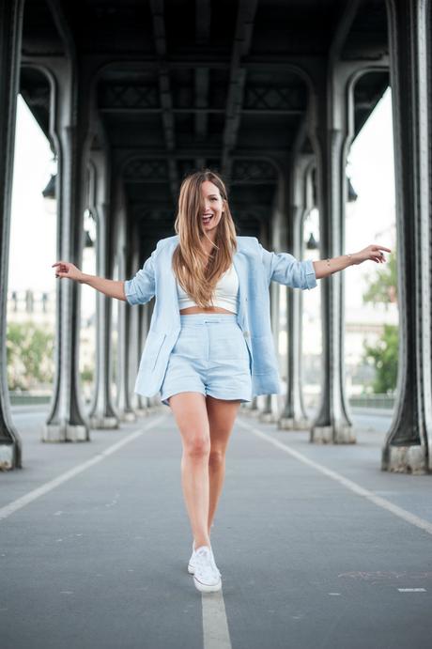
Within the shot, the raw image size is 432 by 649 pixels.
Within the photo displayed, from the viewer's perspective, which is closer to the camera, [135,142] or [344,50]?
[344,50]

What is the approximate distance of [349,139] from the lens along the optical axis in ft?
74.9

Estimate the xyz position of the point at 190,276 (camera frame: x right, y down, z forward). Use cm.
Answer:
(-13, -25, 541)

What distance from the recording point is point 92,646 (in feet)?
13.7

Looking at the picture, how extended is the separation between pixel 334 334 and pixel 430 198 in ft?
29.8

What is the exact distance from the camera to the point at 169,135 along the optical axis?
3075 cm

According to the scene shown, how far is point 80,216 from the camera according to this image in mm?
22453

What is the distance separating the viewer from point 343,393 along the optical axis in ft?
72.3

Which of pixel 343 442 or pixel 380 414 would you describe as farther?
pixel 380 414

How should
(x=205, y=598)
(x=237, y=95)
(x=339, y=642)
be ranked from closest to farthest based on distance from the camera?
(x=339, y=642), (x=205, y=598), (x=237, y=95)

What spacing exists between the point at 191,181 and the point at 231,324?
794 millimetres

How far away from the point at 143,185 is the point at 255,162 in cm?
629

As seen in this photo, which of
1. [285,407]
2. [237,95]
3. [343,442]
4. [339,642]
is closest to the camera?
[339,642]

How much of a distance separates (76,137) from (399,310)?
36.6 feet

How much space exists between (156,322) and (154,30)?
17075mm

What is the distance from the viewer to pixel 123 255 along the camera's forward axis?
138ft

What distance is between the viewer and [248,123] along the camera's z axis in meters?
32.4

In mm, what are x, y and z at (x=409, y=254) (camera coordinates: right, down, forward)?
(2503, -909, 13414)

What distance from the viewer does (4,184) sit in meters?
13.6

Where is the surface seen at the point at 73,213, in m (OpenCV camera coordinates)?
(-3.05, -2.38, 22.31)

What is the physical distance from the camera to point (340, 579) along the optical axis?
5.66m

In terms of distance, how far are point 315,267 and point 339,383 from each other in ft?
54.4

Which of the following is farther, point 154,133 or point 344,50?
point 154,133
